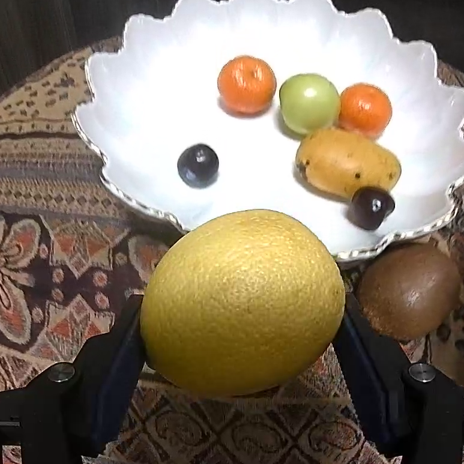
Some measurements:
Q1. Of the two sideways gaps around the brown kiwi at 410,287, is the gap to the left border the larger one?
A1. yes

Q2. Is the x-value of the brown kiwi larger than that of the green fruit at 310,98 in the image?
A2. yes

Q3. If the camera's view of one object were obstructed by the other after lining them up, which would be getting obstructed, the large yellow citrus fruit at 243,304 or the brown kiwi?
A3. the brown kiwi

